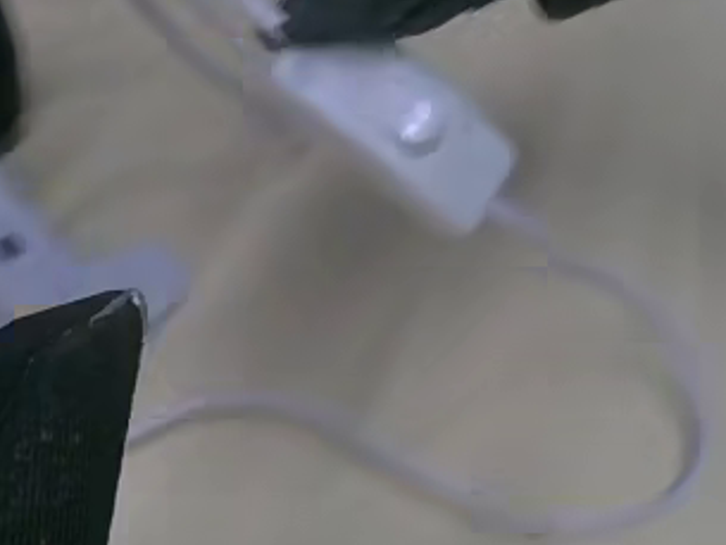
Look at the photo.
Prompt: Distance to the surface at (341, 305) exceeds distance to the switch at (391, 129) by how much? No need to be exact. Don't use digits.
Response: twelve centimetres

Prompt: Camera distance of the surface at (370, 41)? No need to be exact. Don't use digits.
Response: twenty centimetres

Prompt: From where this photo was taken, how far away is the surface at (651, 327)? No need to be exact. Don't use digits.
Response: thirty-one centimetres

